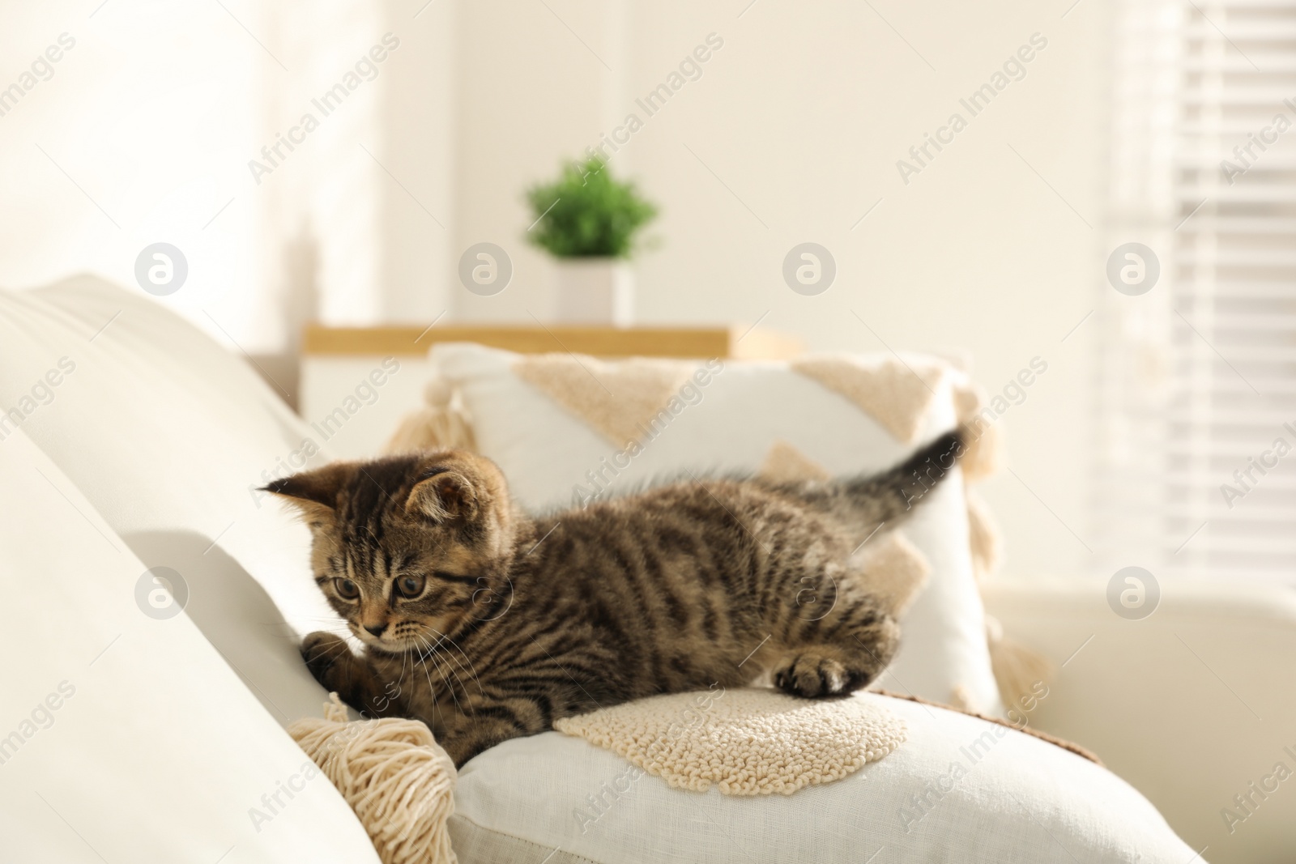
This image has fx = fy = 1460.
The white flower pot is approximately eight centimetres in width.
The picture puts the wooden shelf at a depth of one hundred thirty-eight centimetres.
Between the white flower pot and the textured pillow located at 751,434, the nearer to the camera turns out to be the textured pillow.
